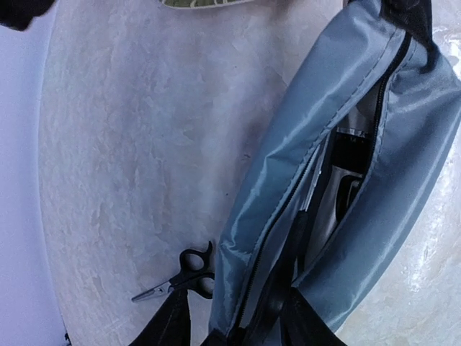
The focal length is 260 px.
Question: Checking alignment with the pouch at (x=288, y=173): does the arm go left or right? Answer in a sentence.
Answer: The side of the gripper that the pouch at (x=288, y=173) is on is the right.

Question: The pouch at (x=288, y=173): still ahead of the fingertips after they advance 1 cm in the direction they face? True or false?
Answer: true

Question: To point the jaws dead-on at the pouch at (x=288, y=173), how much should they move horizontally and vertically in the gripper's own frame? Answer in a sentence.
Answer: To line the gripper up with the pouch at (x=288, y=173) in its own frame, it should move 2.3 cm to the right and 4.0 cm up.

